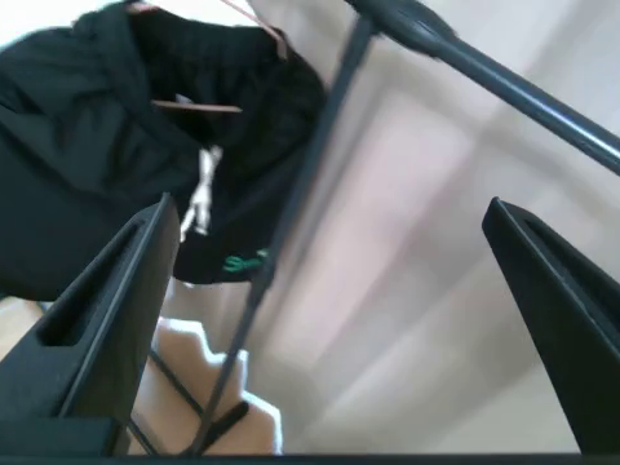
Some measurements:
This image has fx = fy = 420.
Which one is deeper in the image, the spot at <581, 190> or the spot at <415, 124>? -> spot at <415, 124>
